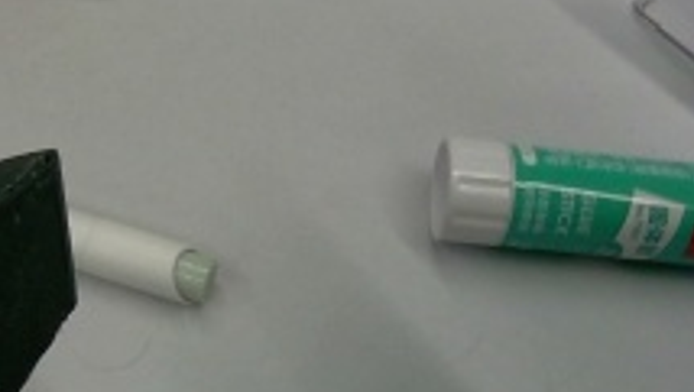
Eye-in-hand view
depth to the spot at (205, 89) (cm): 19
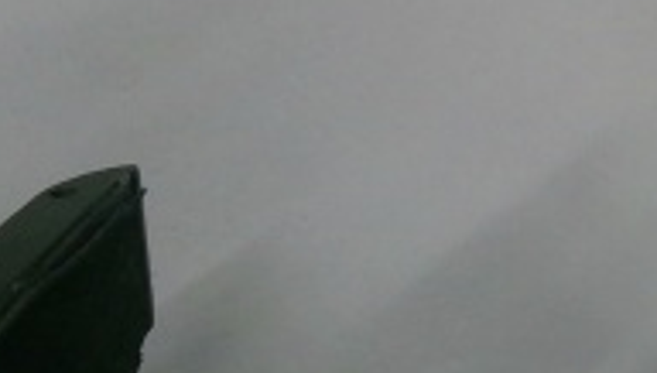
depth to the spot at (316, 258) (cm): 13
